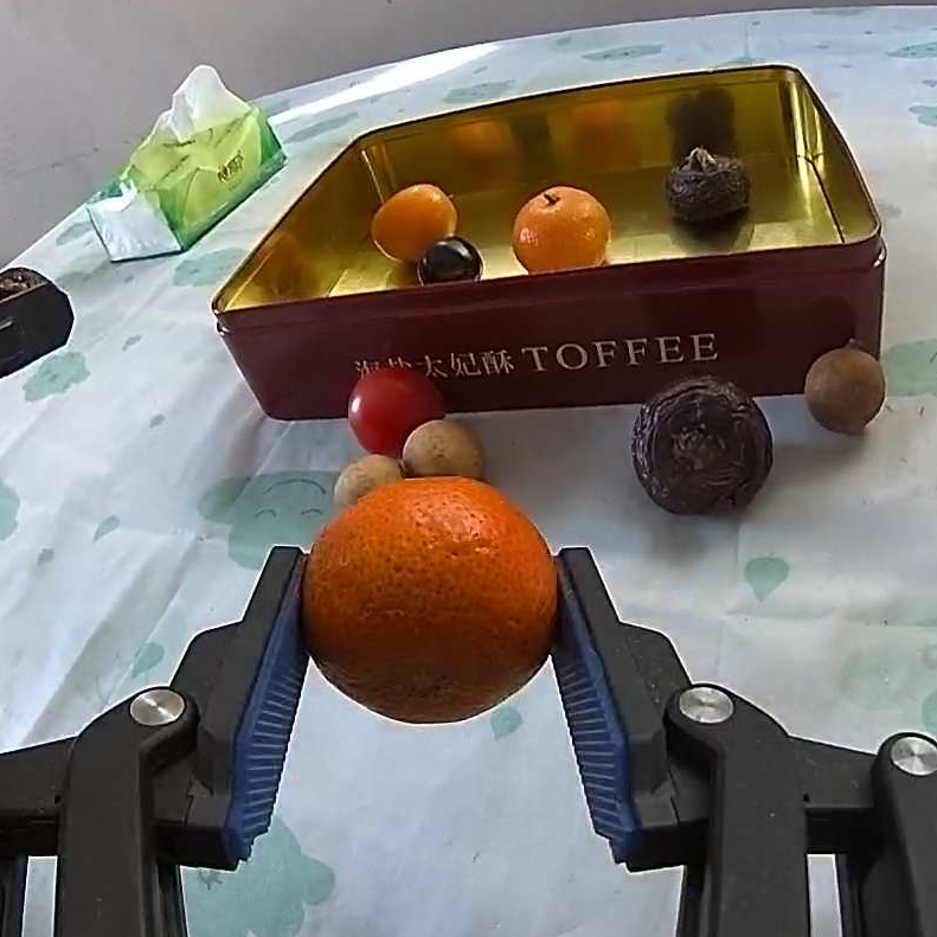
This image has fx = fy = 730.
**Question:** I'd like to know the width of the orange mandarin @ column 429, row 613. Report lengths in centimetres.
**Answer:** ~3.8 cm

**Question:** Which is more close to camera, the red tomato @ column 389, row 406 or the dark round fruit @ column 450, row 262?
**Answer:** The red tomato

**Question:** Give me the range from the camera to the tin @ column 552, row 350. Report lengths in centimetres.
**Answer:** ~22.3 cm

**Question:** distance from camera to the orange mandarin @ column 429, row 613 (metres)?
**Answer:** ~0.098 m

